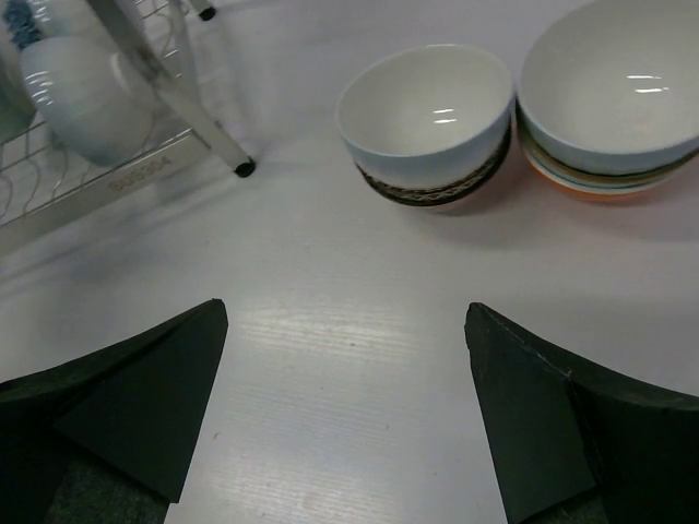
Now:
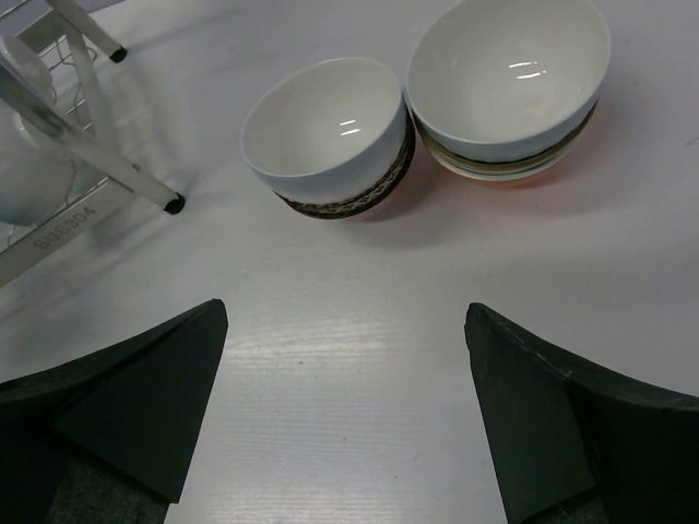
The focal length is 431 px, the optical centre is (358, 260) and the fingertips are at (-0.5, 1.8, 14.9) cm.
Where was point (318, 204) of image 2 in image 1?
[404, 188]
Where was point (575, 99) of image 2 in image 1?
[694, 124]
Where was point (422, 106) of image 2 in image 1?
[530, 103]
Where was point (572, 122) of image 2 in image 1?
[689, 146]
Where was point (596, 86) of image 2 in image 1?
out of view
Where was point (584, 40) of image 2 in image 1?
out of view
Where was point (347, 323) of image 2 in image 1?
[406, 313]
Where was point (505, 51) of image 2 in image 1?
[626, 60]
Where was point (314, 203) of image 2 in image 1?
[400, 186]
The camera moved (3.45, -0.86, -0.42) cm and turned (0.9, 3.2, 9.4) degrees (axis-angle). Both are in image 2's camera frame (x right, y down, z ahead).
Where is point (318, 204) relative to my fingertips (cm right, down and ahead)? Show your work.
Match in image 1: (404, 188)
Lens distortion: small
Corrected for the turn = (404, 188) rotated by (-0.9, -3.2, -9.4) degrees = (368, 191)
Disparity in x = 368 − 318 = 50 px
Pixels from centre = 368 − 358 = 10 px
Depth = (focal length × move right − pixels from centre × move ahead) / disparity = (431 × 3.45 − 10 × (-0.42)) / 50 = (1486.95 − (-4.2)) / 50 = 1491.15 / 50 = 29.8 cm
Right of the camera = (x − centre x) × depth / focal length = (318 − 358) × 29.8 / 431 = -2.8 cm
Down from the camera = (y − centre y) × depth / focal length = (204 − 260) × 29.8 / 431 = -3.9 cm
Offset = (right, down, depth) − fingertips = (-2.8, -3.9, 29.8) − (-0.5, 1.8, 14.9) = (-2.3, -5.7, 14.9) cm
Would closing now pinch that exact spot? no
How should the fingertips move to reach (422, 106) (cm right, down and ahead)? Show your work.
Match in image 1: (530, 103)
Lens distortion: small
Corrected for the turn = (530, 103) rotated by (-0.9, -3.2, -9.4) degrees = (475, 90)
Disparity in x = 475 − 422 = 53 px
Pixels from centre = 475 − 358 = 117 px
Depth = (focal length × move right − pixels from centre × move ahead) / disparity = (431 × 3.45 − 117 × (-0.42)) / 53 = (1486.95 − (-49.14)) / 53 = 1536.09 / 53 = 29.0 cm
Right of the camera = (x − centre x) × depth / focal length = (422 − 358) × 29.0 / 431 = 4.3 cm
Down from the camera = (y − centre y) × depth / focal length = (106 − 260) × 29.0 / 431 = -10.4 cm
Offset = (right, down, depth) − fingertips = (4.3, -10.4, 29.0) − (-0.5, 1.8, 14.9) = (4.8, -12.2, 14.1) cm
Would closing now pinch that exact spot? no
